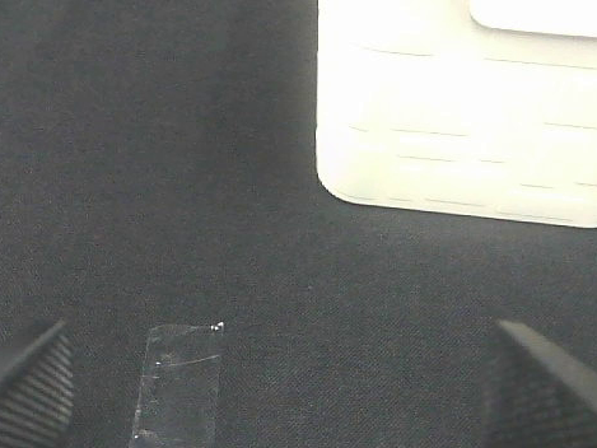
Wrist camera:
How far does the point at (x=415, y=373) lie from the point of view of this shot?
[1] 20.7 inches [2] 10.3 inches [3] 7.3 inches [4] 14.6 inches
4

the bin at (x=481, y=110) vs the point at (x=317, y=248), which is further away
[1] the point at (x=317, y=248) [2] the bin at (x=481, y=110)
1

What is the depth value of the point at (x=518, y=0)?
[1] 10.8 inches [2] 7.6 inches [3] 15.4 inches
1

In terms of depth, which comes first from the camera: the point at (x=269, y=393) or the point at (x=318, y=175)?
[1] the point at (x=269, y=393) [2] the point at (x=318, y=175)
1

